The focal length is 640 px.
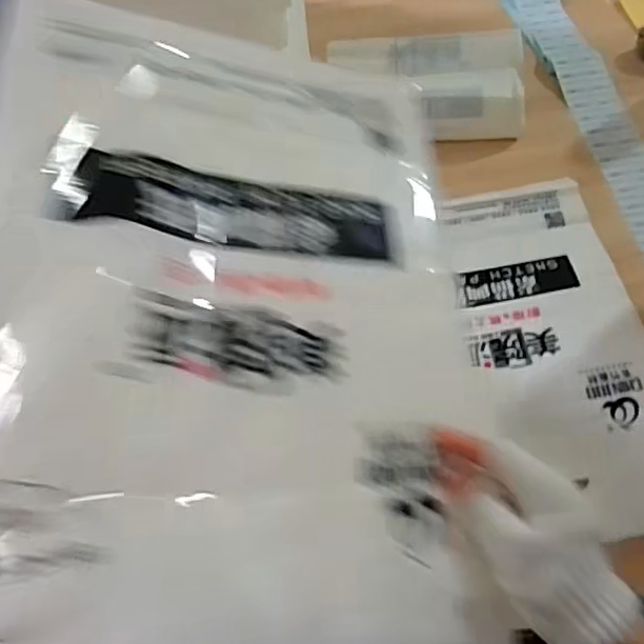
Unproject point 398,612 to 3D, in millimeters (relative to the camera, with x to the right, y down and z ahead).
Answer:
(39, 138, 329)

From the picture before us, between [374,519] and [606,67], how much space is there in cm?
85.9

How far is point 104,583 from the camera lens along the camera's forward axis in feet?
0.882

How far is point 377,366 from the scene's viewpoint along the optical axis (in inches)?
15.29

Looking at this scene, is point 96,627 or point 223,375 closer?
point 96,627

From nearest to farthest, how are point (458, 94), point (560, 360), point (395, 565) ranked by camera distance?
1. point (395, 565)
2. point (560, 360)
3. point (458, 94)

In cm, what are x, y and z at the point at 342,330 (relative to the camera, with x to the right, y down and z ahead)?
(1.3, 0.4, 38.9)

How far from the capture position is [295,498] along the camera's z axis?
1.104ft

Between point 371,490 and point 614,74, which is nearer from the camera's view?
point 371,490

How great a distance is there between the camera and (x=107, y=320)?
0.332 metres

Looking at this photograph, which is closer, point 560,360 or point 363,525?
point 363,525

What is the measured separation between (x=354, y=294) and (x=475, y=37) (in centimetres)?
66.5

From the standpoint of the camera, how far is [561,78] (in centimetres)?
90.9

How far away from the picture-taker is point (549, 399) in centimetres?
63.6

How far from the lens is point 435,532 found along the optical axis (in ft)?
1.170

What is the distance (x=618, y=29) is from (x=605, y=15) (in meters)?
0.056

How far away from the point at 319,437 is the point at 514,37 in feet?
2.488

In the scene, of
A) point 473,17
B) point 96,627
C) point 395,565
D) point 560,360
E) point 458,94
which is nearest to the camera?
point 96,627

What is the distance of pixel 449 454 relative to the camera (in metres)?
0.375

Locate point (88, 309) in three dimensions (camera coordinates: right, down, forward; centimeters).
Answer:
(-11.0, -0.8, 33.0)

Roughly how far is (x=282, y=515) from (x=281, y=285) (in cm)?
12.7

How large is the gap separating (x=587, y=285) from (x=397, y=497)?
446 mm

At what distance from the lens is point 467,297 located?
0.723 metres
